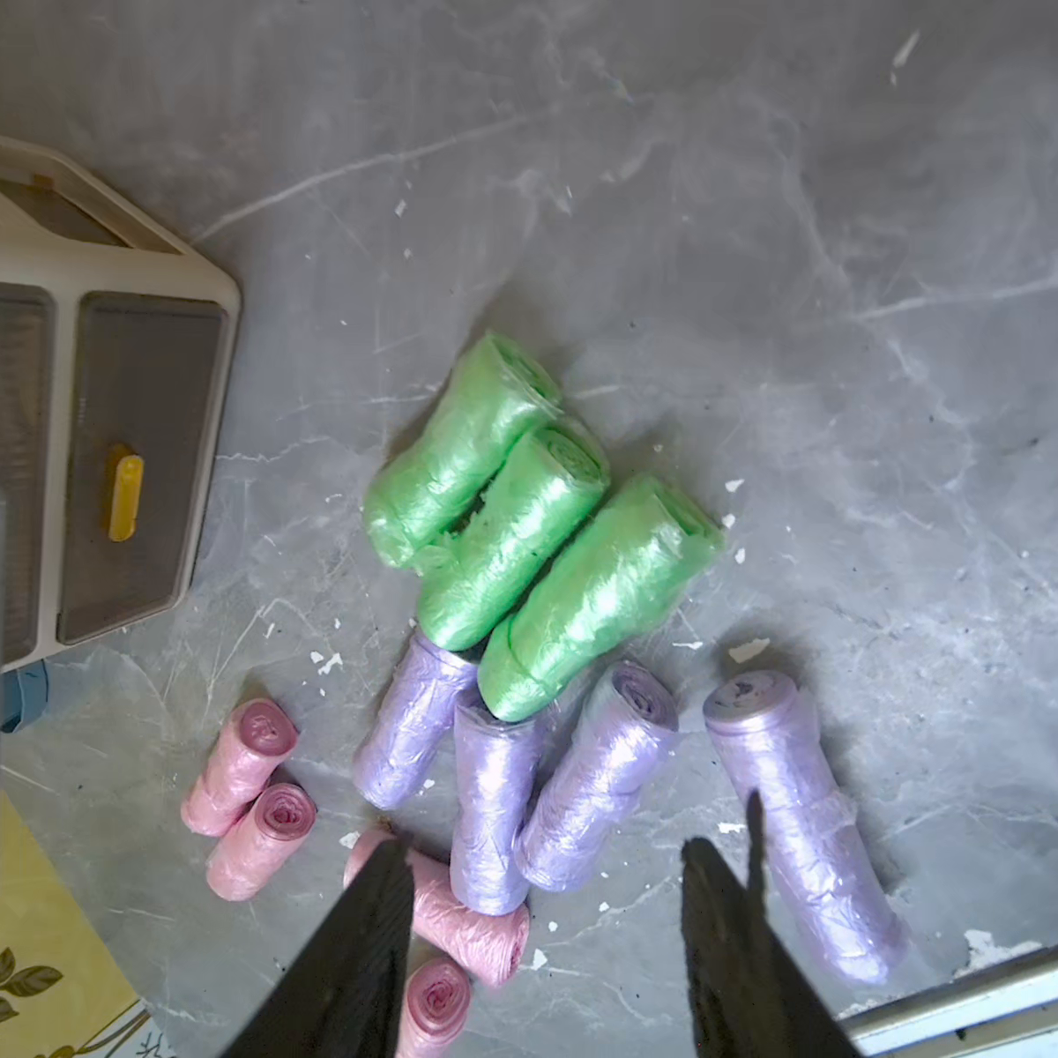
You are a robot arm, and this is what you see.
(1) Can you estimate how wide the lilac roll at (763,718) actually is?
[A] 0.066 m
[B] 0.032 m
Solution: B
